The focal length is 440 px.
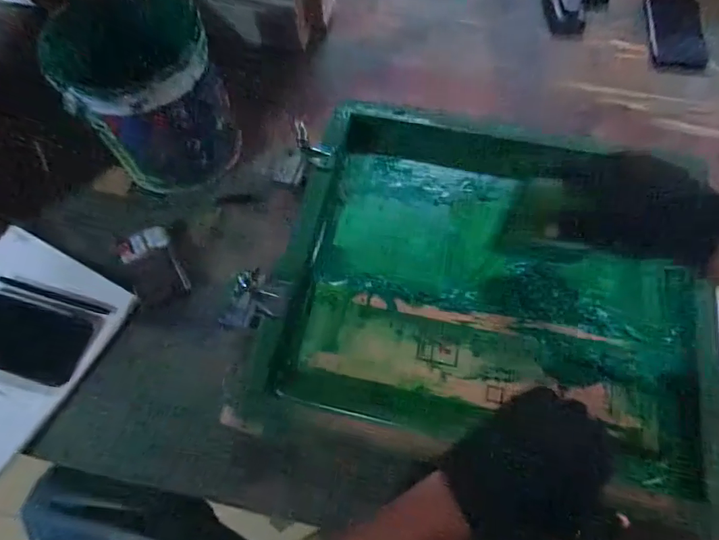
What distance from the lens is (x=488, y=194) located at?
523 mm

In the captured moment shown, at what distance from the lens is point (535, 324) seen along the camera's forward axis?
0.466 m

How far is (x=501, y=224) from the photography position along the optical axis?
512 mm

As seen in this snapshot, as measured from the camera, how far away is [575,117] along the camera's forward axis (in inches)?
22.61

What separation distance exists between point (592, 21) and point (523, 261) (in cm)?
44.5

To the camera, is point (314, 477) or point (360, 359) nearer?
point (314, 477)

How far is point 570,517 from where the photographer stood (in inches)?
15.76

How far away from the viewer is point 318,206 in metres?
0.521

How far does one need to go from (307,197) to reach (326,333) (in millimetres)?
169

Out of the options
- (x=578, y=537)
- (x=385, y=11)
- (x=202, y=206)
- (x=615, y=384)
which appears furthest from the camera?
(x=385, y=11)

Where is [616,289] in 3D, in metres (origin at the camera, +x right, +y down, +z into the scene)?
(0.278, 0.021, 0.470)

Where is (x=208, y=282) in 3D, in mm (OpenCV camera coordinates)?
(-171, 13, 504)

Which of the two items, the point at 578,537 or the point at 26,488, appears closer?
the point at 578,537

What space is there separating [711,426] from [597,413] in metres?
0.103

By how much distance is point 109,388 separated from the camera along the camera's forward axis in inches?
18.32

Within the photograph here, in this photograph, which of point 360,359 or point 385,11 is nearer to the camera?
point 360,359

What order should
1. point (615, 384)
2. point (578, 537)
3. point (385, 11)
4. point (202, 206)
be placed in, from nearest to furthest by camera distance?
point (578, 537), point (615, 384), point (202, 206), point (385, 11)

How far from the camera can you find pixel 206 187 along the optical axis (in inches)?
20.79

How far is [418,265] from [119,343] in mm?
337

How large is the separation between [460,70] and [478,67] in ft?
0.108

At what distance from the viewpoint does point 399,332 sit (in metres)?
0.465

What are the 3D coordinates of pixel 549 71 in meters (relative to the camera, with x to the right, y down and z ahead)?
(0.272, -0.285, 0.617)

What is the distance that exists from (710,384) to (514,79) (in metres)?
0.443
